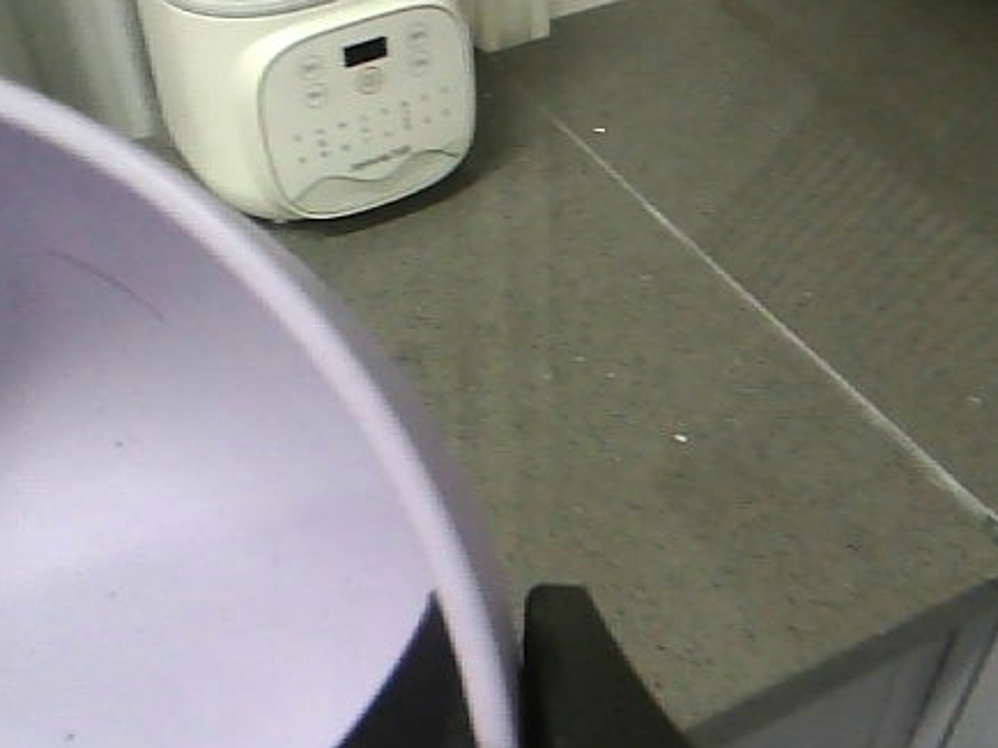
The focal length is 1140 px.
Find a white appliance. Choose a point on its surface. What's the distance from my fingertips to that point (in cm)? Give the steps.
Where the fingertips would meet: pixel (514, 671), depth ≈ 12.0 cm
White appliance: pixel (306, 31), depth ≈ 69.8 cm
Forward = object depth − fingertip depth = 69.8 − 12.0 = 57.8 cm
Right of the fingertips ≈ -12.5 cm
Down from the fingertips ≈ -24.6 cm
Straight-line distance = √(forward² + right² + down²) = √(57.8² + (-12.5)² + (-24.6)²) = 64.0 cm
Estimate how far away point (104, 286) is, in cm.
14.3
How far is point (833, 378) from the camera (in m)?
0.67
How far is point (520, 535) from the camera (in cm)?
60.0
